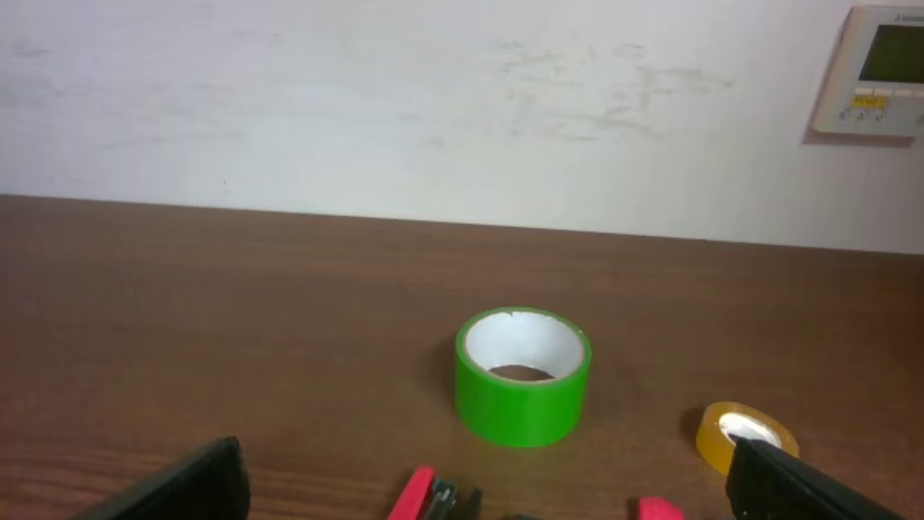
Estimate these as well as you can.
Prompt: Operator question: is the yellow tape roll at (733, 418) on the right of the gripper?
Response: Yes

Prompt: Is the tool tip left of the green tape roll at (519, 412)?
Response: Yes

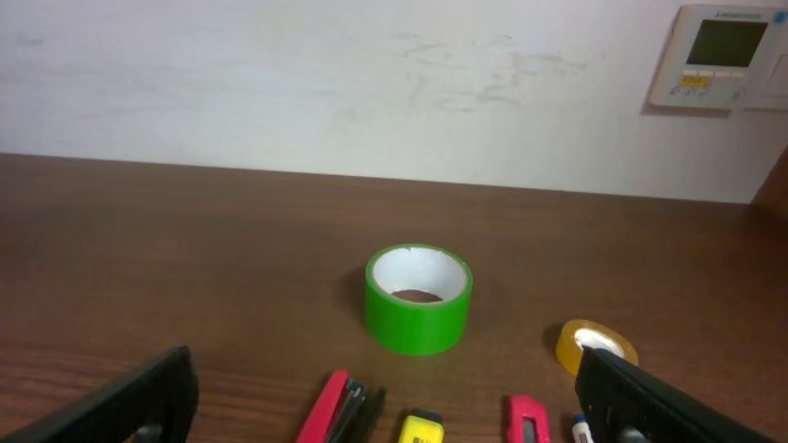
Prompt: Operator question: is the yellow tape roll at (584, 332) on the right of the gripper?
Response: Yes

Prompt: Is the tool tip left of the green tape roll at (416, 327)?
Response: Yes

